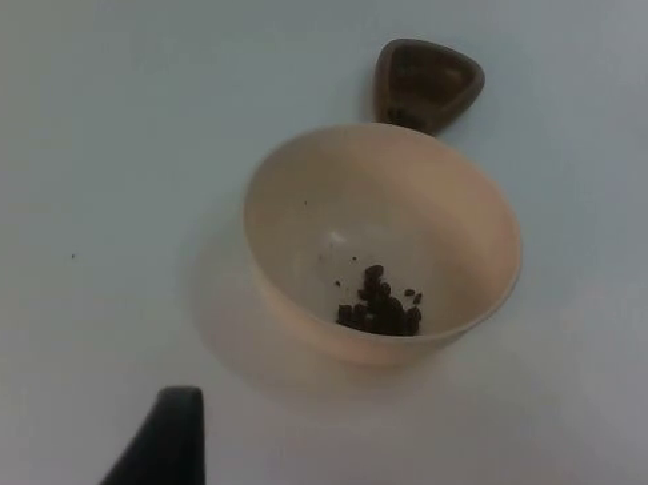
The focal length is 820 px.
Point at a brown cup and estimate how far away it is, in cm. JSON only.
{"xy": [431, 83], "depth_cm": 58.3}
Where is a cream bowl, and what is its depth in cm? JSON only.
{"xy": [383, 236], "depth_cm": 49.9}
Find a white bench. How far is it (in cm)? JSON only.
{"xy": [35, 123], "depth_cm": 55.6}
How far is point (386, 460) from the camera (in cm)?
41.1
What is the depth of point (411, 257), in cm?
49.0
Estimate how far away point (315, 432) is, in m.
0.419
